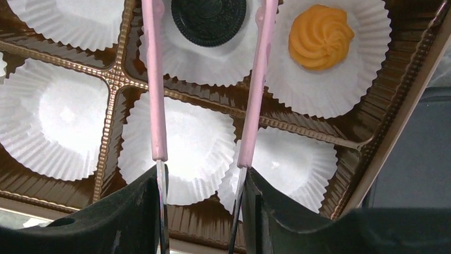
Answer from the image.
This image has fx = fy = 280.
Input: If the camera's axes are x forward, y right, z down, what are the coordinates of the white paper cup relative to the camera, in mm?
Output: [212, -119, -6]
